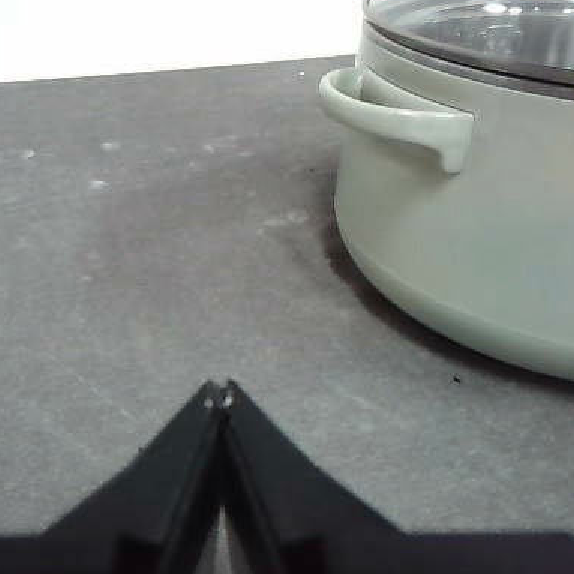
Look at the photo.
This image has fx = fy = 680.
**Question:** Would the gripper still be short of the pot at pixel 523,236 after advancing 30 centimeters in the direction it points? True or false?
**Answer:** false

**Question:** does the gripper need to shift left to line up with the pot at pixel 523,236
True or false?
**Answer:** false

